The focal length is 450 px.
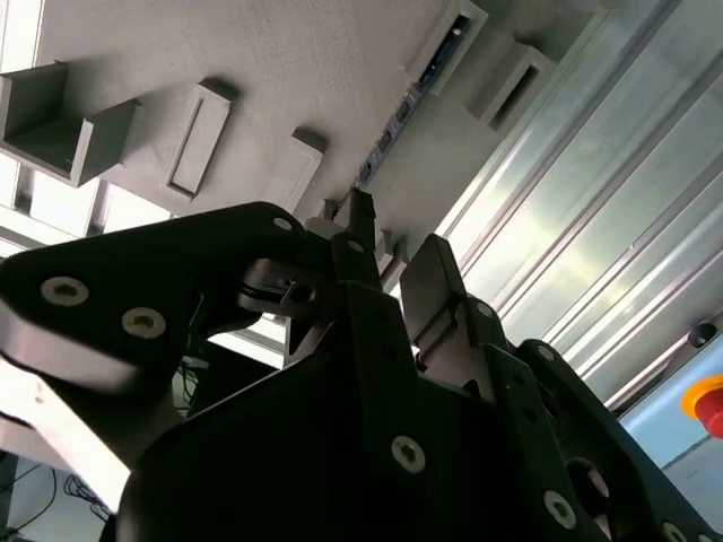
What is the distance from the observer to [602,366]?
301 mm

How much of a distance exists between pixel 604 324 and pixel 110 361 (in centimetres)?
29.2

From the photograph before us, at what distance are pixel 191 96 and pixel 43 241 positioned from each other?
0.14 meters

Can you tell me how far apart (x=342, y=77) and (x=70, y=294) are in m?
0.17

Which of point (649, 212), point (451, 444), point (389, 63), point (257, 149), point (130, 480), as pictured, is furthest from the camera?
point (649, 212)

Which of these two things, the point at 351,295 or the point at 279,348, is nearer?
the point at 351,295

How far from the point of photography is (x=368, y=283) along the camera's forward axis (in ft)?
0.36

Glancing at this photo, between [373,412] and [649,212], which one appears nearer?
[373,412]

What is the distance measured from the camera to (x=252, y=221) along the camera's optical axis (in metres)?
0.11

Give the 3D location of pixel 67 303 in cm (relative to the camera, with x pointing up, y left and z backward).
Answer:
(-0.5, 4.5, -6.8)

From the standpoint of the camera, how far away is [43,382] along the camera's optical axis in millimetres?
65

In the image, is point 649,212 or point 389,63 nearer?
point 389,63

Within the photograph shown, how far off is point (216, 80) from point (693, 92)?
22.5 centimetres

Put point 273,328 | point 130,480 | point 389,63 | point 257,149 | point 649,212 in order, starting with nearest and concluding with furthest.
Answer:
point 130,480
point 389,63
point 257,149
point 649,212
point 273,328

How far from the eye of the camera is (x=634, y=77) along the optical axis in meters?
0.21

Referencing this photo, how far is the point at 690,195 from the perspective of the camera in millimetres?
237

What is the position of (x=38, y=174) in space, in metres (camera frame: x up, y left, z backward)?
(0.050, 0.174, -0.240)

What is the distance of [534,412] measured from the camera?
0.290 feet

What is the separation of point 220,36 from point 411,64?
0.279 ft

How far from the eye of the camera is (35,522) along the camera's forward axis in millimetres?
1600

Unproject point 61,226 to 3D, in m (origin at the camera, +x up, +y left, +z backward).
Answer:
(0.024, 0.172, -0.256)

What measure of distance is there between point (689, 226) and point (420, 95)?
0.18m

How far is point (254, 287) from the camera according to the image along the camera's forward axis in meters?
0.10
